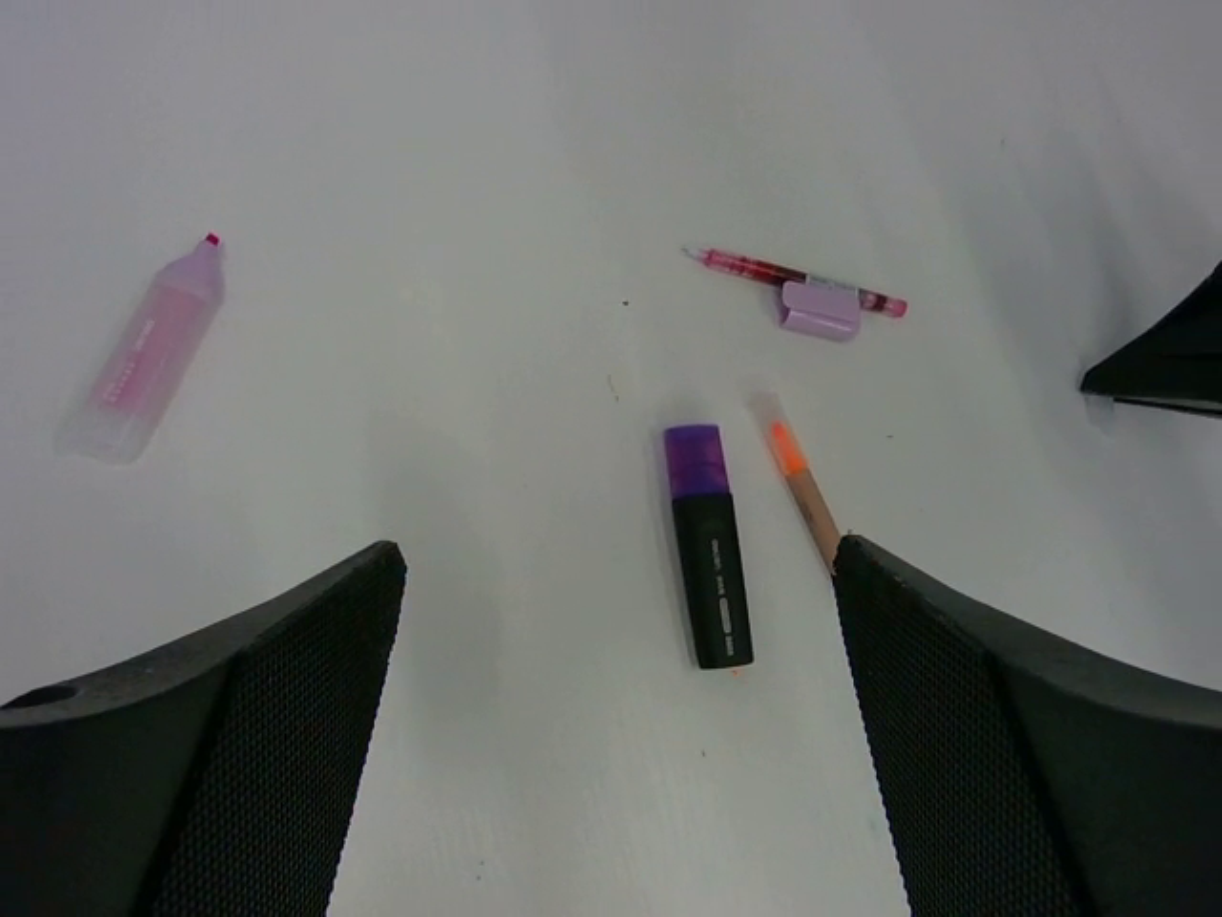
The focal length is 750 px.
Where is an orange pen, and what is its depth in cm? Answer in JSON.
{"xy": [802, 493], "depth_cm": 34.4}
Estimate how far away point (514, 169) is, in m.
0.37
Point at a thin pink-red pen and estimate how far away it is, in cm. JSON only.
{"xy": [751, 268], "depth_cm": 37.7}
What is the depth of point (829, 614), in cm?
33.7
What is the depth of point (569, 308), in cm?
35.2
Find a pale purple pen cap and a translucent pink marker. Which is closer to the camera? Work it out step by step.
Pale purple pen cap: pixel (821, 312), depth ≈ 36.8 cm
Translucent pink marker: pixel (144, 354), depth ≈ 29.0 cm
Comparison: 29.0 < 36.8
Closer: translucent pink marker
